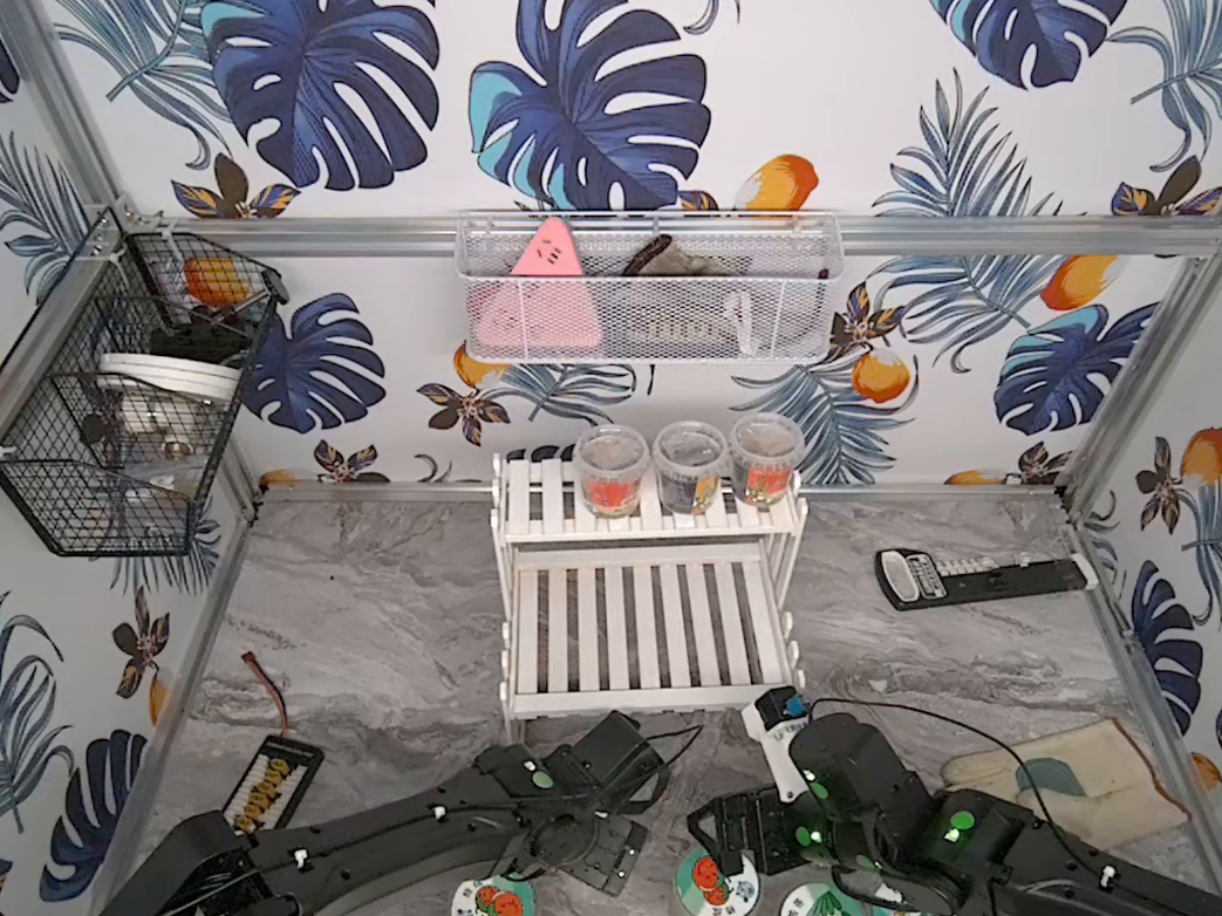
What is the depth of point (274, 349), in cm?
108.6
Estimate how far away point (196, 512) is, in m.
0.760
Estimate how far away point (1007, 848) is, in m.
0.567
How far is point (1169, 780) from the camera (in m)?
0.990
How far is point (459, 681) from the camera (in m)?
1.047
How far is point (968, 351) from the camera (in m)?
1.100
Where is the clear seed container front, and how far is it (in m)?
(611, 459), 0.795 m
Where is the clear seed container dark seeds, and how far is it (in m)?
(690, 453), 0.801 m
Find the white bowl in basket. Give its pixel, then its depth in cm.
(190, 377), 81.3 cm
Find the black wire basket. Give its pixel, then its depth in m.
(101, 436), 0.944 m
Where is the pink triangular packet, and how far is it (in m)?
(545, 303), 0.962 m
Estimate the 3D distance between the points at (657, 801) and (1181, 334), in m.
0.845
